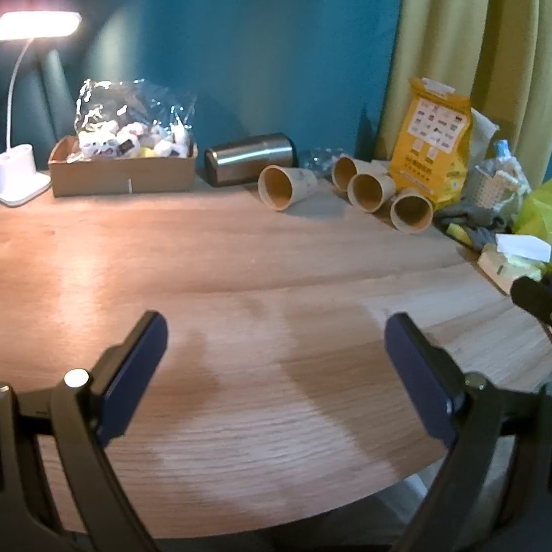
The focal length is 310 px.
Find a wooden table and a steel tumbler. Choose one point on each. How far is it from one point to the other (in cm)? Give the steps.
Wooden table: pixel (225, 271), depth ≈ 36.3 cm
Steel tumbler: pixel (250, 157), depth ≈ 53.0 cm
Difference across the image ≈ 18.1 cm
Depth difference = 53.0 - 36.3 = 16.7 cm
Distance = sqrt(difference across the image^2 + depth difference^2) = sqrt(18.1^2 + 16.7^2) = 24.6 cm
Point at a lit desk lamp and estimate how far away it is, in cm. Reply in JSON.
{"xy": [19, 171], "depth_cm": 38.9}
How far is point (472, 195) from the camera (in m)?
0.562
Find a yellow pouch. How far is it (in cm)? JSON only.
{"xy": [433, 146], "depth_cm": 51.9}
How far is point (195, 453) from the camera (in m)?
0.185
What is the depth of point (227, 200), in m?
0.505
